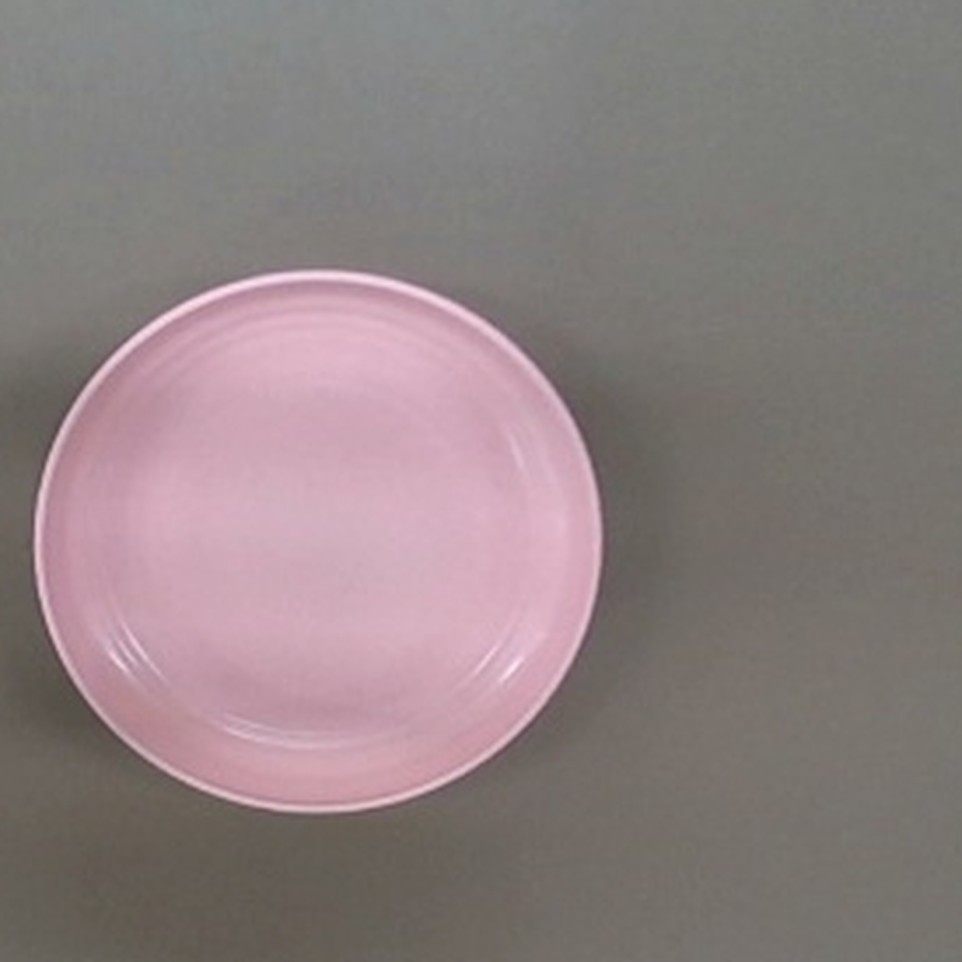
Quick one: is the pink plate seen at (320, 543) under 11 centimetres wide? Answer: no
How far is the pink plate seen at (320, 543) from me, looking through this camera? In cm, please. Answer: about 49.6 centimetres
